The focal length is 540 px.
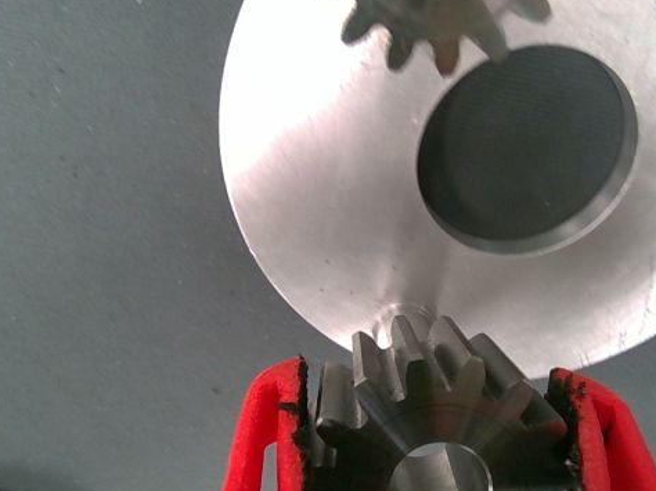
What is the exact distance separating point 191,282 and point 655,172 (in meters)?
0.121

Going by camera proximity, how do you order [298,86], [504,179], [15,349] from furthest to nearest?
[15,349]
[504,179]
[298,86]

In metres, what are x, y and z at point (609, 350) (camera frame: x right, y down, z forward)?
(0.078, 0.029, 0.143)

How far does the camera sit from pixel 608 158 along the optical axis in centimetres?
12.9

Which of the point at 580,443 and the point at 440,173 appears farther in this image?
the point at 440,173

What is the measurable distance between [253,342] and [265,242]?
4.4cm

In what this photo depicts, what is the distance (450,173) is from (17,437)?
6.39 inches

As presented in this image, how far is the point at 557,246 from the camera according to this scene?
13.2 cm

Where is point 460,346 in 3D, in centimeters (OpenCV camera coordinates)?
(2.1, 1.6, 8.3)

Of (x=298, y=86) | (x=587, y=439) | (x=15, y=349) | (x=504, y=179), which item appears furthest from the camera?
(x=15, y=349)

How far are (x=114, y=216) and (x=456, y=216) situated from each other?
0.086 m

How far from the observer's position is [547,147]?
0.425 ft

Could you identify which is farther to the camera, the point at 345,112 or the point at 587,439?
the point at 345,112

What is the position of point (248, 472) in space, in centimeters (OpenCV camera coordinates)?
(-1.1, 3.1, 7.4)

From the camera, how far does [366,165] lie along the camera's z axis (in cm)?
12.0

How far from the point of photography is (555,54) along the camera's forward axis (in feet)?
0.388

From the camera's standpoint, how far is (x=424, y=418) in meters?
0.076

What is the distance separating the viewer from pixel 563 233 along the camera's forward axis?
5.22 inches

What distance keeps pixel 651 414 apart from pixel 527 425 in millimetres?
134

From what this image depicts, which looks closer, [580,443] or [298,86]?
[580,443]

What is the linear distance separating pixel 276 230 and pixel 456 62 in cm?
5.4

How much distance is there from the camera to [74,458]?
0.615ft

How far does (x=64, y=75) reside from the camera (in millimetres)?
125
